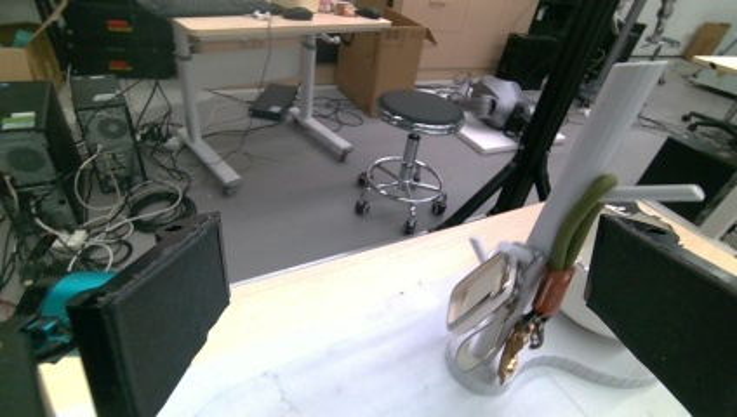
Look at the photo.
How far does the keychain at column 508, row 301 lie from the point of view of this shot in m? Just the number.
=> 0.253
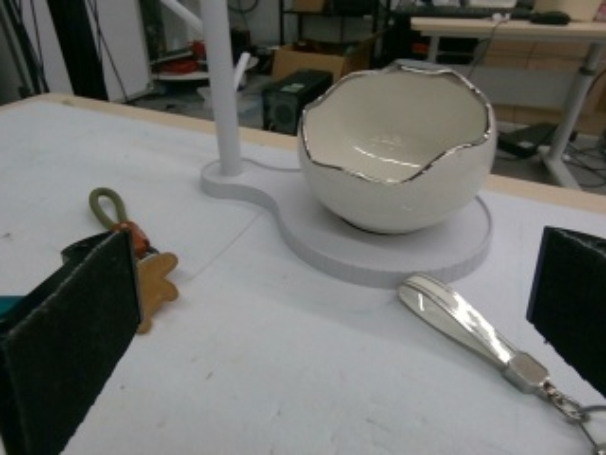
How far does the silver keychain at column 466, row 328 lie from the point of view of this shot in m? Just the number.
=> 0.241
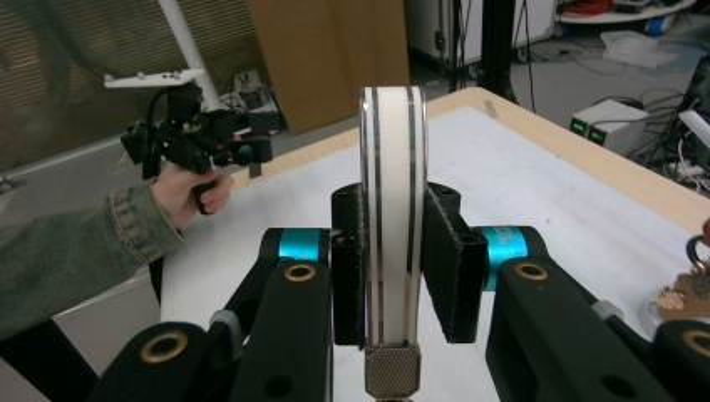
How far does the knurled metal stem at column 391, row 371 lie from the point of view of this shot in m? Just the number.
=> 0.096
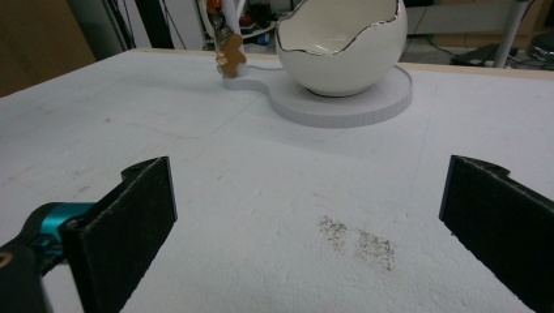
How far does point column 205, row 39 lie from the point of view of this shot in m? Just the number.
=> 2.599
